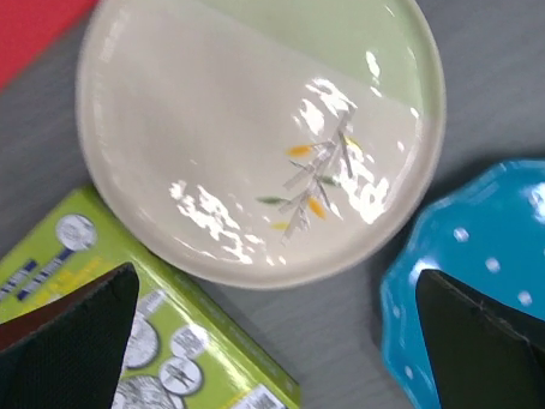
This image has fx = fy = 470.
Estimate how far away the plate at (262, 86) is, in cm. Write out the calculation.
Physical size ≈ 21.3 cm
Edges: (77, 106), (444, 106)
Apparent size = 444 - 77 = 367 px
Distance = focal length · physical size / apparent size = 470 · 21.3 / 367 = 27.3 cm
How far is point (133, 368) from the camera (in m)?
0.298
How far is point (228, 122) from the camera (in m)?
0.278
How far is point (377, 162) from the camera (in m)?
0.286
